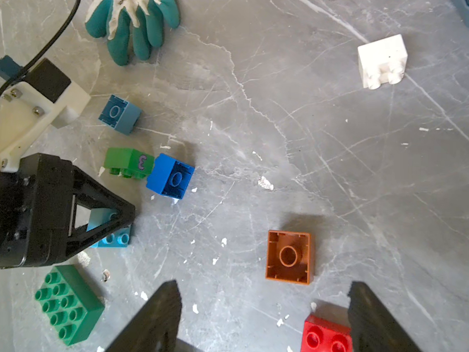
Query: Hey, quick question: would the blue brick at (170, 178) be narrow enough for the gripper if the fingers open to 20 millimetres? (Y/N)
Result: N
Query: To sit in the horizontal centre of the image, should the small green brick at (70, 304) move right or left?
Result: right
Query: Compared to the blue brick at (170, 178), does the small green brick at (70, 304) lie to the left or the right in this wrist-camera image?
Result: left
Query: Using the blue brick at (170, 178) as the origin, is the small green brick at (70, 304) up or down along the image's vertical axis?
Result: down
